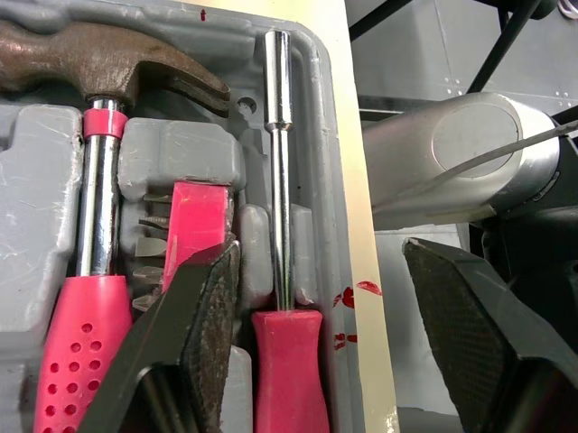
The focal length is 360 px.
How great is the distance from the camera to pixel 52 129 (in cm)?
9.9

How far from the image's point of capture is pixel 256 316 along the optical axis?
0.100m

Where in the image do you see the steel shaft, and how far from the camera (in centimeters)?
[281,162], 11.2 centimeters

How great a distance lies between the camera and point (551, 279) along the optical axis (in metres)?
0.212

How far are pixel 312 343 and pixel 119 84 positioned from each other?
9.5cm

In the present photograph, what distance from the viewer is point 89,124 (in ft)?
0.334

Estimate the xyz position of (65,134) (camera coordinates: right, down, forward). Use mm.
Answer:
(-64, -24, 99)

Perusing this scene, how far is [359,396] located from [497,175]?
0.188 metres

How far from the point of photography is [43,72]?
10.3 centimetres

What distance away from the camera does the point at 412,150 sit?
0.257 meters

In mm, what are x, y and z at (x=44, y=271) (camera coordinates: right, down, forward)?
(-64, 13, 90)

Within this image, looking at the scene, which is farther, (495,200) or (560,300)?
(495,200)

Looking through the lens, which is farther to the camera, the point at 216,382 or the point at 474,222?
the point at 474,222

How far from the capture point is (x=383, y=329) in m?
0.124

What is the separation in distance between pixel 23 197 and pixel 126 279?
0.035m

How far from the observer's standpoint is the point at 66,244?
0.308 ft

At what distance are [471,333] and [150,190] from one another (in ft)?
0.295

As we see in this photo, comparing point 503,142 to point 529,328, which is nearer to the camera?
point 529,328

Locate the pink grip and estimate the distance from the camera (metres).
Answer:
[83, 352], 0.086 metres
